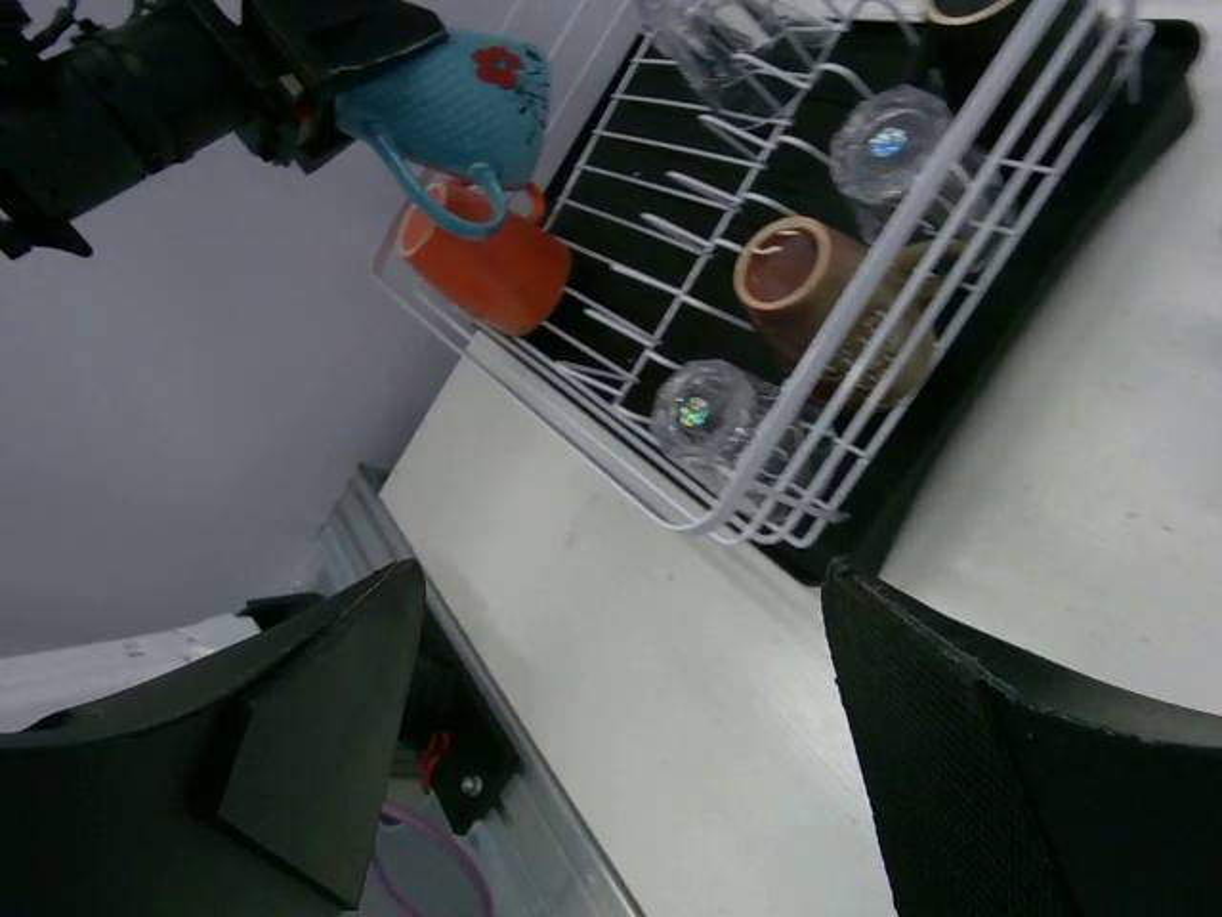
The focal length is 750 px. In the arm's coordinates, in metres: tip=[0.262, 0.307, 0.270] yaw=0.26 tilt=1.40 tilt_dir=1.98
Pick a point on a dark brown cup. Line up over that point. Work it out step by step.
Dark brown cup: pixel (957, 46)
Going straight down, the gripper lands at: (1005, 713)
Gap right in the picture ≈ 0.070 m, ignoring height (the point only appears left of the landing spot because of the viewpoint)
Gap up in the picture ≈ 0.232 m
Picture right, in the arm's axes = (cos(yaw), sin(yaw)) = (cos(0.26), sin(0.26)) = (0.966, 0.257)
Picture up, in the arm's axes = (-sin(yaw), cos(yaw)) = (-0.257, 0.966)
Move = gap right × picture right + gap up × picture up = 0.070 × (0.966, 0.257) + 0.232 × (-0.257, 0.966) = (0.008, 0.242) m
Goal = tip + move = (0.262, 0.307) + (0.008, 0.242) = (0.270, 0.549) m
Distance to move = √(0.008² + 0.242²) = 0.242 m
Already lined up (within 0.02 m)? 0.242 ≥ 0.02, so no
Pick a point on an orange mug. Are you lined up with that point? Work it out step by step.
Orange mug: pixel (506, 277)
Going straight down, the gripper lands at: (1005, 713)
Gap right in the picture ≈ -0.234 m
Gap up in the picture ≈ 0.300 m
Picture right, in the arm's axes = (cos(yaw), sin(yaw)) = (cos(0.26), sin(0.26)) = (0.966, 0.257)
Picture up, in the arm's axes = (-sin(yaw), cos(yaw)) = (-0.257, 0.966)
Move = gap right × picture right + gap up × picture up = -0.234 × (0.966, 0.257) + 0.300 × (-0.257, 0.966) = (-0.303, 0.230) m
Goal = tip + move = (0.262, 0.307) + (-0.303, 0.230) = (-0.041, 0.537) m
Distance to move = √((-0.303)² + 0.230²) = 0.380 m
Lined up (within 0.02 m)? 0.380 ≥ 0.02, so no
